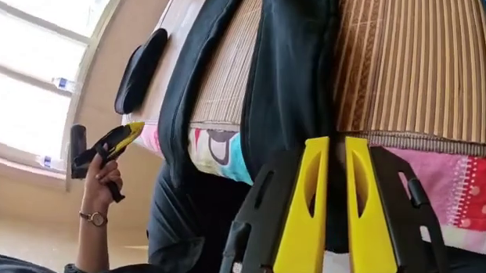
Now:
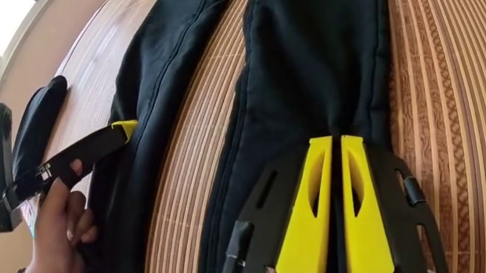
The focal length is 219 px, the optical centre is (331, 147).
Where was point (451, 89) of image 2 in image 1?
out of view
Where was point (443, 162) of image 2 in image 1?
out of view
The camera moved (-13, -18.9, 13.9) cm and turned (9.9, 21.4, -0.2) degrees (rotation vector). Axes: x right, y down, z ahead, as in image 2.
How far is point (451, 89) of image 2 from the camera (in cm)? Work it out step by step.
Same point in image 1: out of view, so can't triangulate
Estimated depth ≈ 16.9 cm
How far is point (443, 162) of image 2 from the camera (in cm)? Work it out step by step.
Same point in image 1: out of view, so can't triangulate
Estimated depth ≈ 14.9 cm
